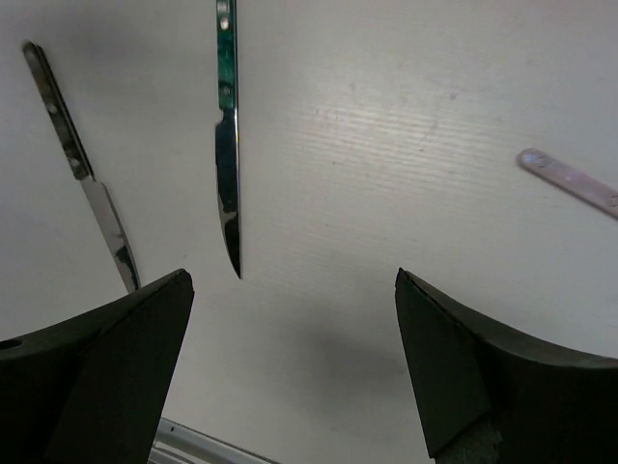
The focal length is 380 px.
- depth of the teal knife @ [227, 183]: 27.4 centimetres.
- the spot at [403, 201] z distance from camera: 25.0 centimetres.
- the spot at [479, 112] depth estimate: 23.6 centimetres.
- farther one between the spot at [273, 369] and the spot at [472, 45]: The spot at [273, 369].
